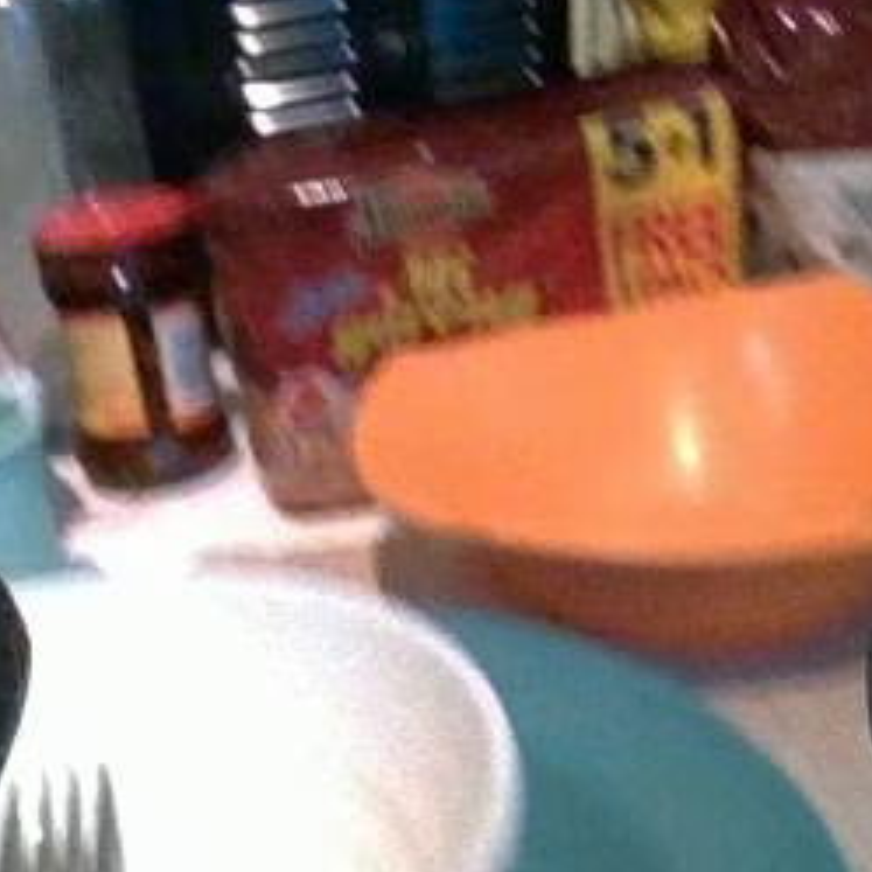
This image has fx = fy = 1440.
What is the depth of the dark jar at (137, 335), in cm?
52.2
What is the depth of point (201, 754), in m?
0.267
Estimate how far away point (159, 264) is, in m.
0.503
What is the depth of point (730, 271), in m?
0.471
